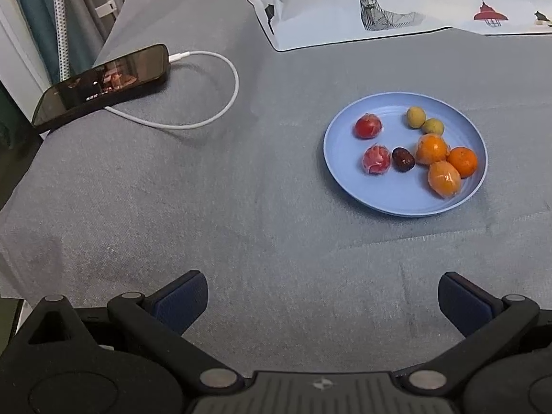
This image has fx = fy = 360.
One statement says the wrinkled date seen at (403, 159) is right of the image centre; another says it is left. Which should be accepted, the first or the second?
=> the first
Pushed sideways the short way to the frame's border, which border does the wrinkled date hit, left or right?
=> right
